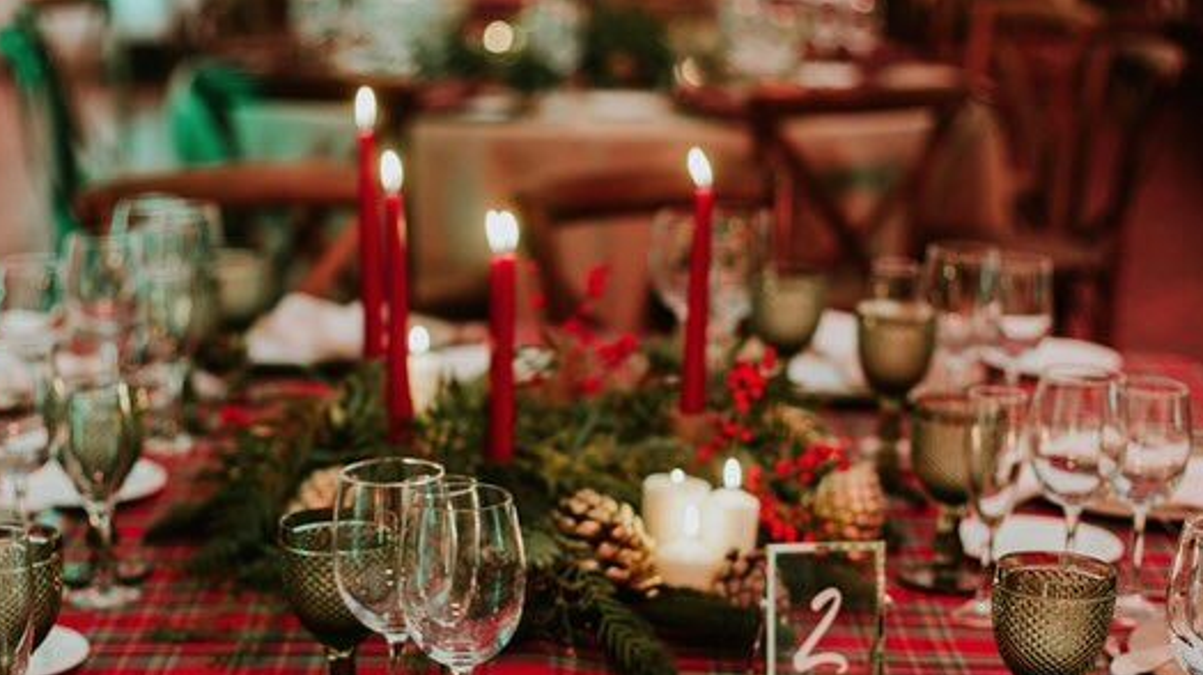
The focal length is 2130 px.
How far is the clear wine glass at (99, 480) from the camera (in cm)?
198.0
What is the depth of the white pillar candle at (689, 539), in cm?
187.3
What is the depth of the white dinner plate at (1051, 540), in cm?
216.2
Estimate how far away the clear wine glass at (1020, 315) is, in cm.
251.0
